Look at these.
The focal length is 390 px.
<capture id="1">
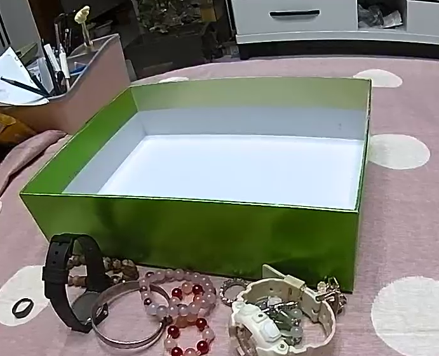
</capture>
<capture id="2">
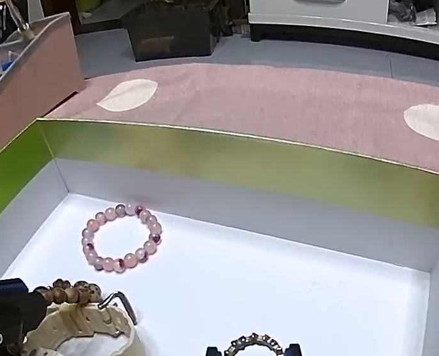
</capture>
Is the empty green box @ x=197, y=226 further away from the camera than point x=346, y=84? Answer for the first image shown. no
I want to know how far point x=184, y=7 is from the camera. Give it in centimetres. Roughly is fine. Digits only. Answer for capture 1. 198
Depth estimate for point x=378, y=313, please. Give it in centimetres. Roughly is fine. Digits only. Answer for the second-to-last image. 23
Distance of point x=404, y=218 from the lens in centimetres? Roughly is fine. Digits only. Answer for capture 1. 30
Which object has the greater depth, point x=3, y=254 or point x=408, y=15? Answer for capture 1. point x=408, y=15
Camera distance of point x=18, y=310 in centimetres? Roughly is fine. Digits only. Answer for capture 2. 14
